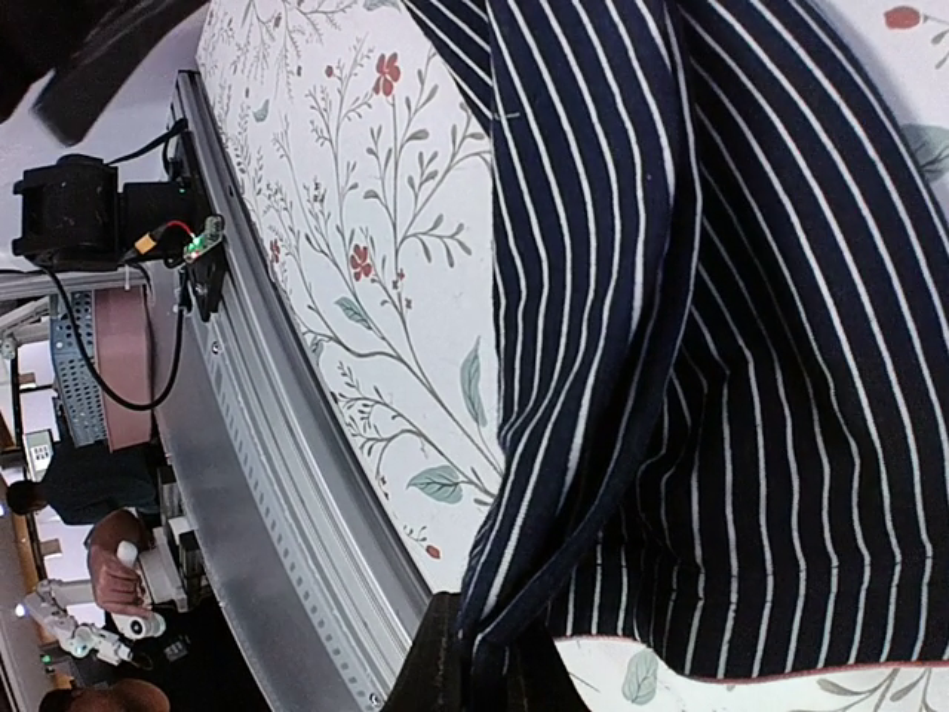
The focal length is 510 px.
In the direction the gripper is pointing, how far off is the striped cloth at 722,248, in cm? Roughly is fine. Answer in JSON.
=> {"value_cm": 4}
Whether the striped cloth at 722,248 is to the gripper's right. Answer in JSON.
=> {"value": true}
